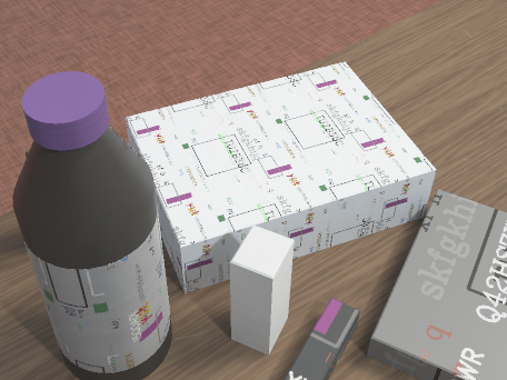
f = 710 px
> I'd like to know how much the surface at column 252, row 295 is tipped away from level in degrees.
90
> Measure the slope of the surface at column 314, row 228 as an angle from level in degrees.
90
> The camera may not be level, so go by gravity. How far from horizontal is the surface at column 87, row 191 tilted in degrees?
64
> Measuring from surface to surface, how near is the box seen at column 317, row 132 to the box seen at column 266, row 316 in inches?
0.7
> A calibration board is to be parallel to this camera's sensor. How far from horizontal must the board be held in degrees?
43
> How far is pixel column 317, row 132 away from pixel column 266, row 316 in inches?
5.0
